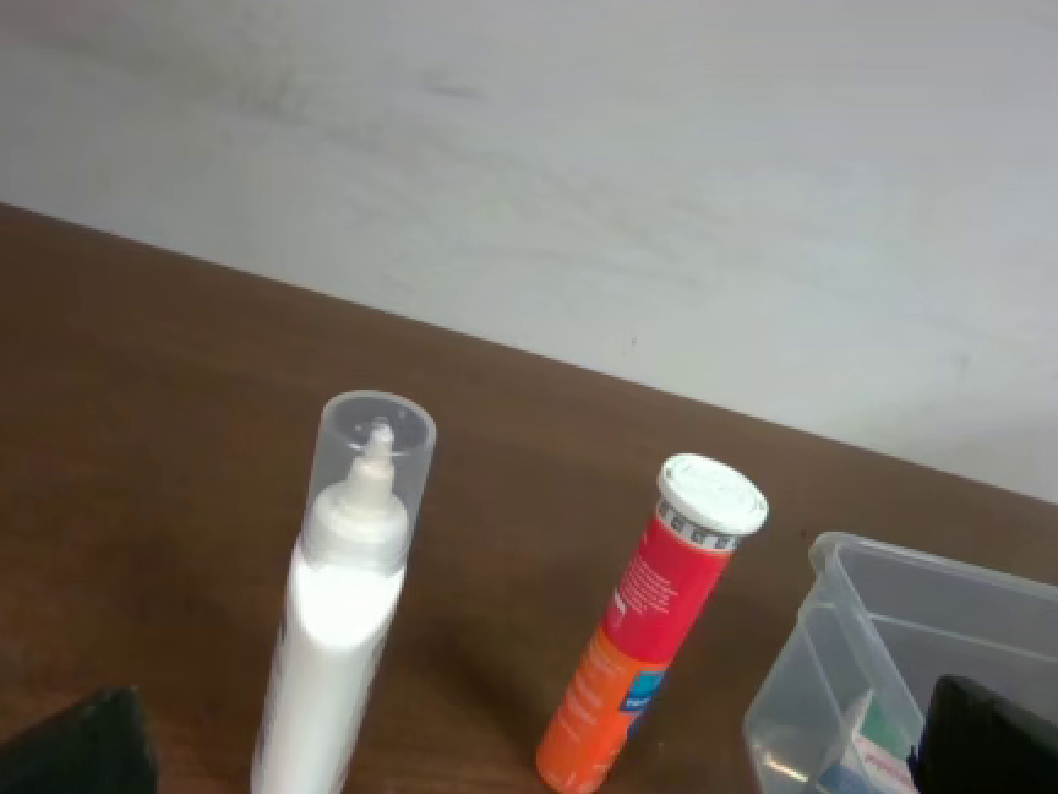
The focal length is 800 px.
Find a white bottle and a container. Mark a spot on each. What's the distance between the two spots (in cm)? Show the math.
White bottle: at (375, 437), depth ≈ 20.0 cm
Container: at (914, 616), depth ≈ 32.7 cm
Offset across the image ≈ 20.8 cm
Depth offset = 32.7 - 20.0 = 12.7 cm
Total distance = sqrt(offset across the image^2 + depth offset^2) = sqrt(20.8^2 + 12.7^2) = 24.4 cm
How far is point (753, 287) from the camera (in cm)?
61.5
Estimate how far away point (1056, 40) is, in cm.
53.5
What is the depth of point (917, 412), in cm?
67.7
